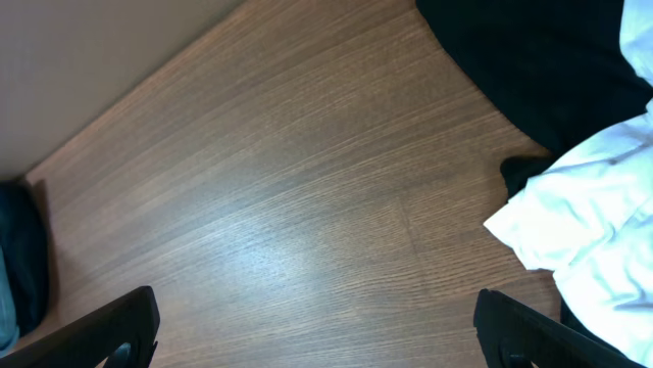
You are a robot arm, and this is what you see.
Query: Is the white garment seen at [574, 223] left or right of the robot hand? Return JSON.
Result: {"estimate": "right"}
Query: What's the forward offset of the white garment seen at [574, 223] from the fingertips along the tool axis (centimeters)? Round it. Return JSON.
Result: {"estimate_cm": 13}
